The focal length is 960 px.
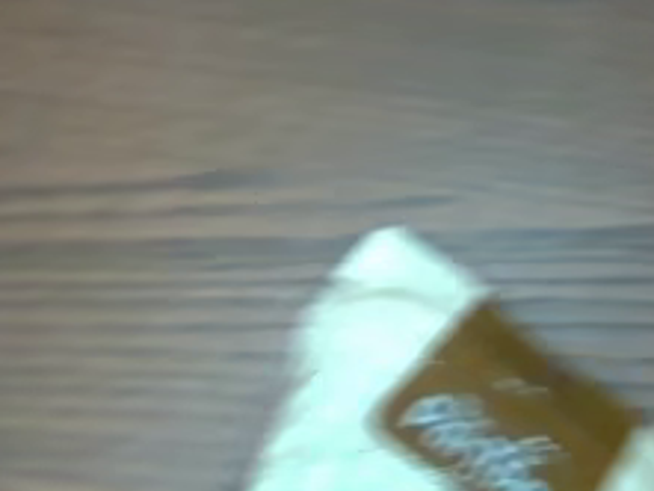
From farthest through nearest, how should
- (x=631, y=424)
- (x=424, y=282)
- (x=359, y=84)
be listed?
1. (x=359, y=84)
2. (x=424, y=282)
3. (x=631, y=424)

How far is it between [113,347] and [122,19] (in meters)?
0.125

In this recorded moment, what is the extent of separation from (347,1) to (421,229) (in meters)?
0.092

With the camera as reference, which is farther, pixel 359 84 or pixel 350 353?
pixel 359 84

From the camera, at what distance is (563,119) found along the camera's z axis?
0.354 metres

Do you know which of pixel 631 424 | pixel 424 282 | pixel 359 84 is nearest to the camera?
pixel 631 424

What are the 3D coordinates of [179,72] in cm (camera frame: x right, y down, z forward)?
(-5.5, -6.4, 36.5)

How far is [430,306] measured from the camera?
0.318 meters

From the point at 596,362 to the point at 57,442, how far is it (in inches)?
7.53

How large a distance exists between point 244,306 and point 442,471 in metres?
0.097

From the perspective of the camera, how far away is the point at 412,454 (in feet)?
0.950

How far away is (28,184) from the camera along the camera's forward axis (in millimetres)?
358

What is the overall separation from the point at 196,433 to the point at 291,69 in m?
0.138

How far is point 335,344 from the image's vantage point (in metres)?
0.313

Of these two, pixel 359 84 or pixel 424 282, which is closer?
pixel 424 282

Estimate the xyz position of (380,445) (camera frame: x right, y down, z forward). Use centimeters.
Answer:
(1.7, 6.2, 29.2)

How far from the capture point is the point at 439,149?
0.354 meters

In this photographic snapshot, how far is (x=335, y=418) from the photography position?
0.299 meters

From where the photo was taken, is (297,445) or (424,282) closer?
(297,445)

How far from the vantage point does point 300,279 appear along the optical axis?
34.5 cm

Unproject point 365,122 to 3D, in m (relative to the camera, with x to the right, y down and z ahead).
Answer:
(0.014, -0.045, 0.357)

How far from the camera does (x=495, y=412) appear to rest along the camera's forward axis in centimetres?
29.4

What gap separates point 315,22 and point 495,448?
17.4 centimetres
